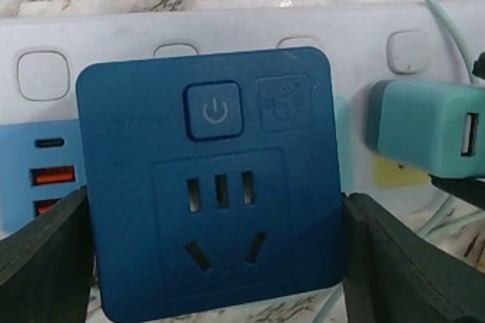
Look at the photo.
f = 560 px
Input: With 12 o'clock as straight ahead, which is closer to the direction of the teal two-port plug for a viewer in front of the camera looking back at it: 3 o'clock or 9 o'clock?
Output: 9 o'clock
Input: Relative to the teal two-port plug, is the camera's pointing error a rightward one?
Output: no
